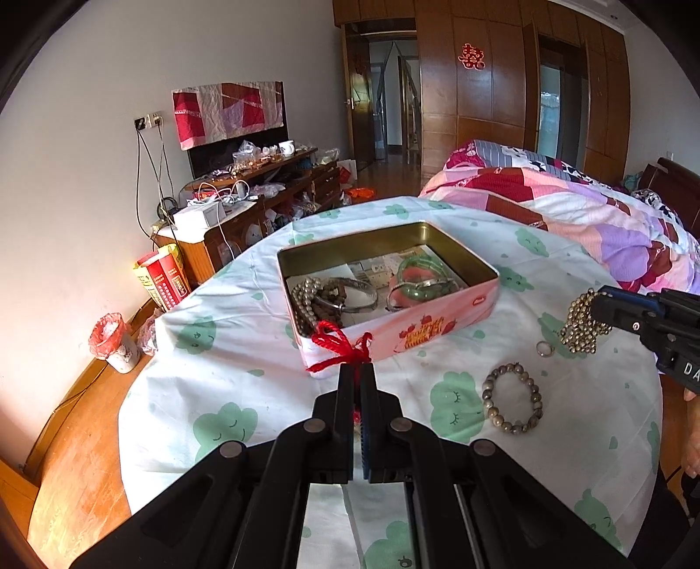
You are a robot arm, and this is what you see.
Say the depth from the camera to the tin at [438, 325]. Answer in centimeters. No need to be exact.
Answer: 23
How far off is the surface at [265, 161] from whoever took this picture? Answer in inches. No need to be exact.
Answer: 50
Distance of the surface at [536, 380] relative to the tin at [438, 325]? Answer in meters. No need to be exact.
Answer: 0.11
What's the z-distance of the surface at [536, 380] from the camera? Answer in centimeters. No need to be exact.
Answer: 19
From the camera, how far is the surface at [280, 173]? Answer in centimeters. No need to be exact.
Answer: 165
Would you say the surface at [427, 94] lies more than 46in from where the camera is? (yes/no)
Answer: Yes
